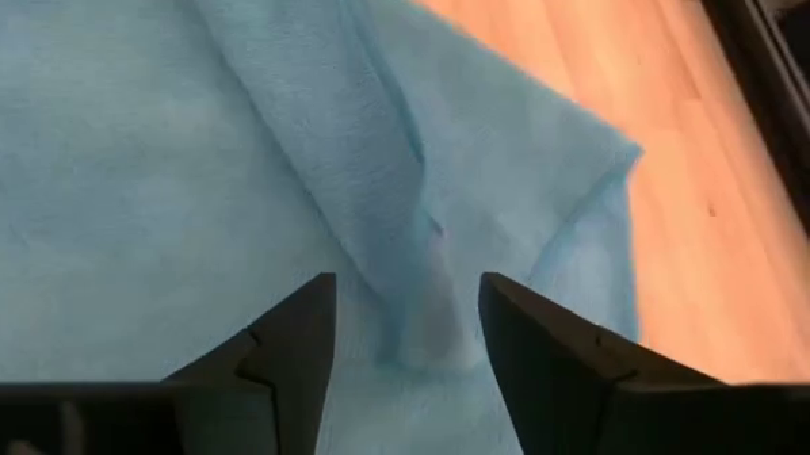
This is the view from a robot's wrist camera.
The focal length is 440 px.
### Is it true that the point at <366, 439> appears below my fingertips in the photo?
yes

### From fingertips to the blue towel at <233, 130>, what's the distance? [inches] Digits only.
3.3

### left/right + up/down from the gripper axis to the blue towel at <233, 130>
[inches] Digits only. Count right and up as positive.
[-2.3, 1.2]

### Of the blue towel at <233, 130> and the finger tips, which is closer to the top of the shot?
the blue towel at <233, 130>

